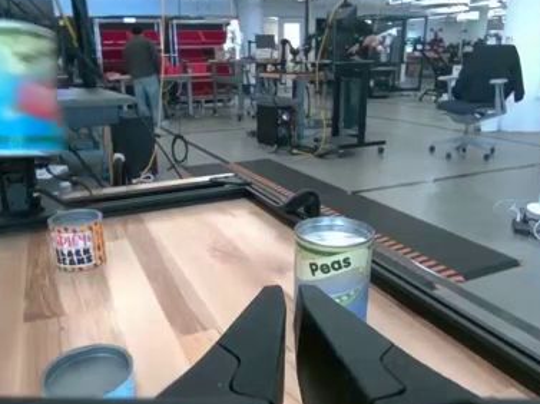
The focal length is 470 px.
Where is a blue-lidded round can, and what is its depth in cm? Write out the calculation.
Location: (89, 374)
Opposite edges: (45, 371), (132, 371)
Apparent size = 132 - 45 = 87 px
Actual size ≈ 6.5 cm
Distance = focal length × actual size / apparent size = 470 × 6.5 / 87 = 35.1 cm
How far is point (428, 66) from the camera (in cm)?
506.5
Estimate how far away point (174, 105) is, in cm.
520.5
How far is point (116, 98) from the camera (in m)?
1.175
